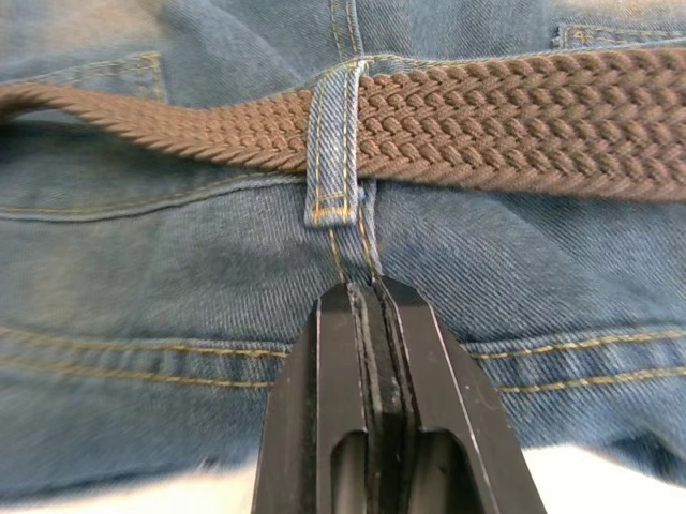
Is it point (x=610, y=278) or point (x=89, y=245) that's farther from the camera?
point (x=89, y=245)
How far from the camera would you say point (x=175, y=437) is? In cm, please. Leave out the unit.
9.7
Can you tell how far point (x=681, y=375) is from the camera? In cm, please. Leave out the unit.
8.0
Is the gap between the camera and point (x=581, y=54) smaller than 4 cm?
no
What's the depth of point (x=86, y=367) in this frame? In cm, please. Leave out the unit.
10.5
Distance of point (x=387, y=251) from camera < 4.6 cm?
no
